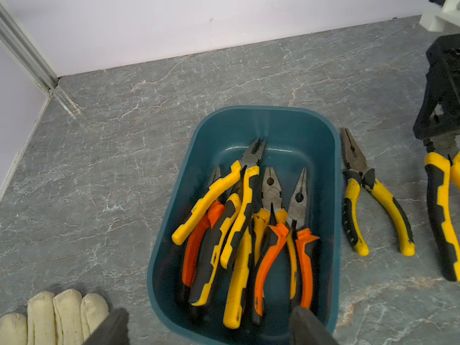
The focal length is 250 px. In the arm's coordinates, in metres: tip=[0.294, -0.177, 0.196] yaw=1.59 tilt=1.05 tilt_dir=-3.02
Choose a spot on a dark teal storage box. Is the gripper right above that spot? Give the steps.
Dark teal storage box: pixel (299, 133)
Spot straight below the gripper: (235, 339)
Offset right in the image ~ 0.099 m
Offset up in the image ~ 0.207 m
Image right, in the arm's axes = (cos(yaw), sin(yaw)) = (cos(1.59), sin(1.59)) = (-0.019, 1.000)
Image up, in the arm's axes = (-sin(yaw), cos(yaw)) = (-1.000, -0.019)
Move = offset right * image right + offset up * image up = 0.099 * (-0.019, 1.000) + 0.207 * (-1.000, -0.019) = (-0.209, 0.095) m
Goal = tip + move = (0.294, -0.177) + (-0.209, 0.095) = (0.085, -0.082) m
Length of the move = sqrt((-0.209)**2 + 0.095**2) = 0.230 m
Lined up (within 0.02 m)? 0.230 >= 0.02, so no
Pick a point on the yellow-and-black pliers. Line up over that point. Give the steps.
Yellow-and-black pliers: pixel (446, 159)
Spot straight below the gripper: (235, 339)
Offset right in the image ~ 0.212 m
Offset up in the image ~ 0.130 m
Image right, in the arm's axes = (cos(yaw), sin(yaw)) = (cos(1.59), sin(1.59)) = (-0.019, 1.000)
Image up, in the arm's axes = (-sin(yaw), cos(yaw)) = (-1.000, -0.019)
Move = offset right * image right + offset up * image up = 0.212 * (-0.019, 1.000) + 0.130 * (-1.000, -0.019) = (-0.134, 0.210) m
Goal = tip + move = (0.294, -0.177) + (-0.134, 0.210) = (0.160, 0.033) m
Length of the move = sqrt((-0.134)**2 + 0.210**2) = 0.249 m
Already lined up (within 0.02 m)? 0.249 >= 0.02, so no
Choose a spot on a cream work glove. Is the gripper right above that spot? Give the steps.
Cream work glove: pixel (35, 343)
Spot straight below the gripper: (235, 339)
Offset right in the image ~ -0.226 m
Offset up in the image ~ -0.002 m
Image right, in the arm's axes = (cos(yaw), sin(yaw)) = (cos(1.59), sin(1.59)) = (-0.019, 1.000)
Image up, in the arm's axes = (-sin(yaw), cos(yaw)) = (-1.000, -0.019)
Move = offset right * image right + offset up * image up = -0.226 * (-0.019, 1.000) + (-0.002) * (-1.000, -0.019) = (0.006, -0.226) m
Goal = tip + move = (0.294, -0.177) + (0.006, -0.226) = (0.300, -0.403) m
Length of the move = sqrt(0.006**2 + (-0.226)**2) = 0.226 m
Lined up (within 0.02 m)? 0.226 >= 0.02, so no
